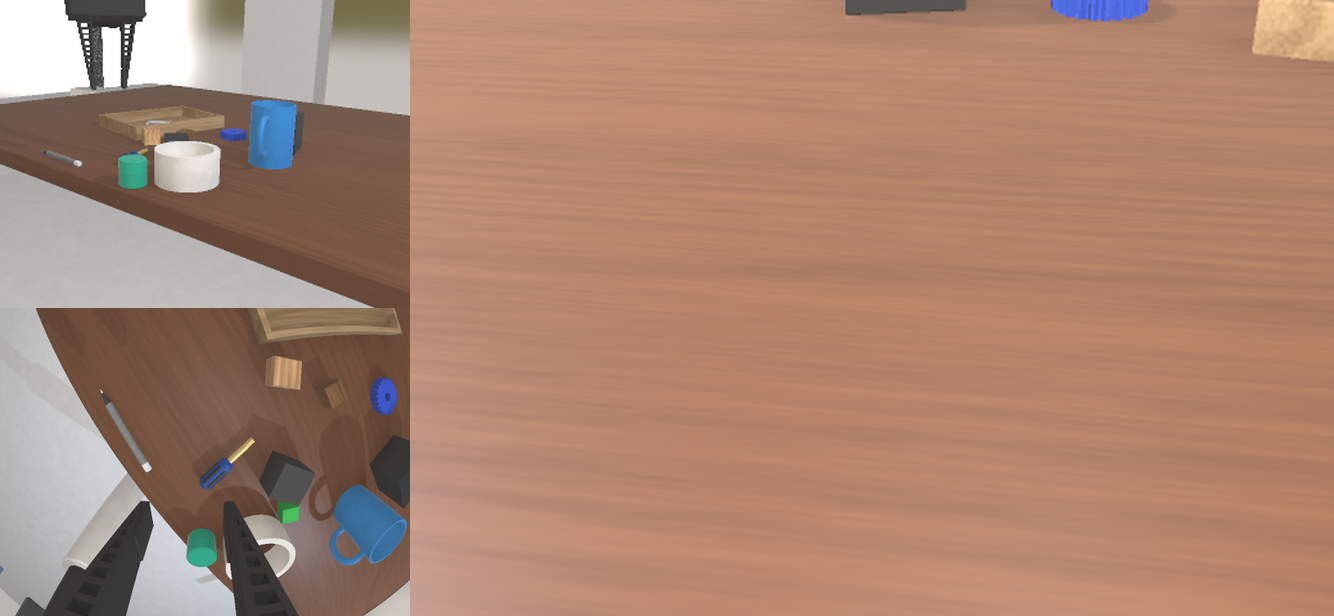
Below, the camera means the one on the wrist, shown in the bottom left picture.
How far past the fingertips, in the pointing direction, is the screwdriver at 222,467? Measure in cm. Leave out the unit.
10.2
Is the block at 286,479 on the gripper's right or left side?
right
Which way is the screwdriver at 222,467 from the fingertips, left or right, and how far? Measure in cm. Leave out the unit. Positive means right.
3.0
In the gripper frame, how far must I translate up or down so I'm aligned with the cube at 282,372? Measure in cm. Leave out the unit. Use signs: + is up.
8.6
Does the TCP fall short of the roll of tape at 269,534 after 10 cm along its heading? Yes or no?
no
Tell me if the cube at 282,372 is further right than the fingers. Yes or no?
yes
